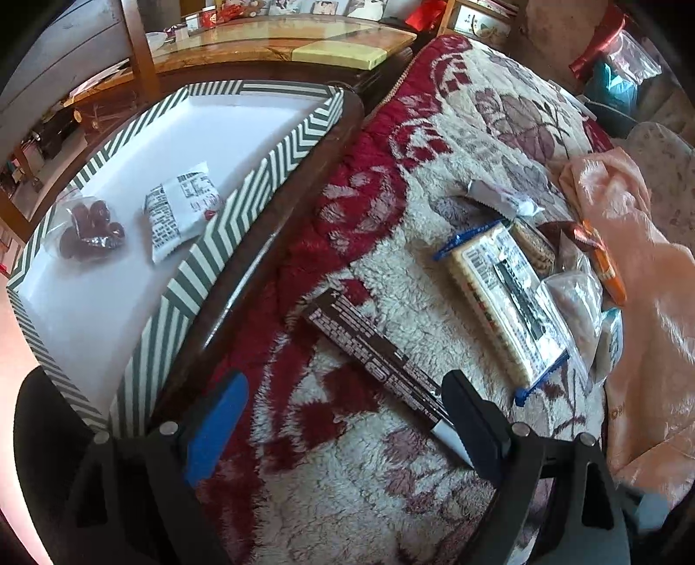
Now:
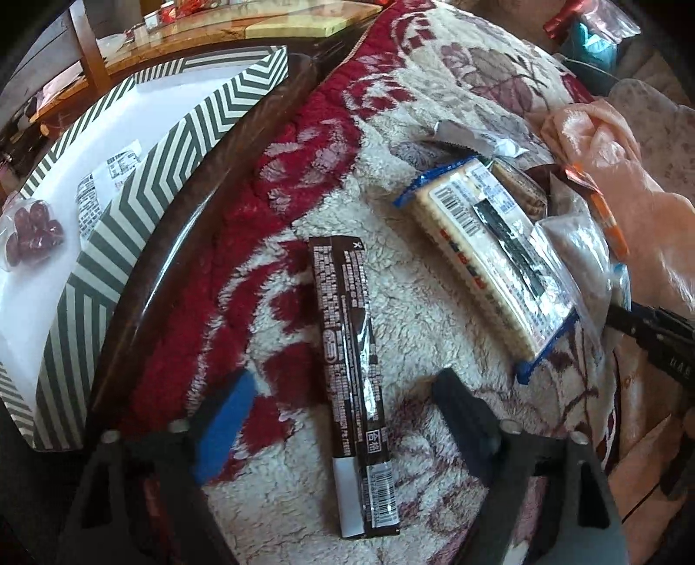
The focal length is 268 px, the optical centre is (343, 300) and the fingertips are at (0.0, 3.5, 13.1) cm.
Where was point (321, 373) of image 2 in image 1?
[371, 387]
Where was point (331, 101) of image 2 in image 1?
[379, 147]
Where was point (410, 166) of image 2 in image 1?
[446, 222]
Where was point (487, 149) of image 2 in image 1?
[510, 212]
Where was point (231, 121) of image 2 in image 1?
[297, 161]
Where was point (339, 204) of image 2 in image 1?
[388, 251]
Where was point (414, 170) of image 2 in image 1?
[450, 227]
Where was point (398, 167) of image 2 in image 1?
[437, 224]
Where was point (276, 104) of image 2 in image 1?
[332, 146]
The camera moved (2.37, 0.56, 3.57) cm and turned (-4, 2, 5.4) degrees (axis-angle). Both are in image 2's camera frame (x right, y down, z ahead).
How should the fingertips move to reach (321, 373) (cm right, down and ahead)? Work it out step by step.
Match in image 1: (371, 387)
Lens distortion: small
Corrected for the turn = (371, 387) rotated by (4, -2, -5.4) degrees = (368, 364)
Disparity in x = 368 − 321 = 47 px
Pixels from centre = 368 − 343 = 25 px
Depth = (focal length × move right − pixels from centre × move ahead) / disparity = (268 × 2.37 − 25 × 3.57) / 47 = (635.16 − 89.25) / 47 = 545.91 / 47 = 11.6 cm
Right of the camera = (x − centre x) × depth / focal length = (321 − 343) × 11.6 / 268 = -1.0 cm
Down from the camera = (y − centre y) × depth / focal length = (373 − 300) × 11.6 / 268 = 3.2 cm
Offset = (right, down, depth) − fingertips = (-1.0, 3.2, 11.6) − (0.0, 3.5, 13.1) = (-1.0, -0.3, -1.5) cm
Would the fingertips close on that exact spot? yes
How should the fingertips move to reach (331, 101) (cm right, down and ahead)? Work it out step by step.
Match in image 1: (379, 147)
Lens distortion: too large to triangulate
Estimated depth ≈ 20.1 cm
Right of the camera ≈ -1.1 cm
Down from the camera ≈ -18.6 cm
Offset = (right, down, depth) − fingertips = (-1.1, -18.6, 20.1) − (0.0, 3.5, 13.1) = (-1.1, -22.1, 7.0) cm
Would the fingertips close on that exact spot? no
